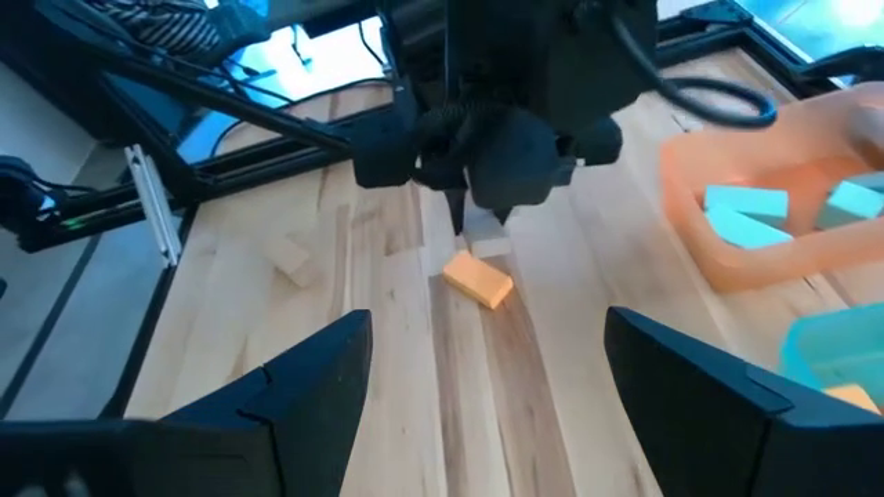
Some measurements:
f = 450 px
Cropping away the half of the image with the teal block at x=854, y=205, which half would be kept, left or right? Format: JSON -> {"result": "left"}
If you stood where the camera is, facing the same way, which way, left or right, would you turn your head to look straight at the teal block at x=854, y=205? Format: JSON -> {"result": "right"}
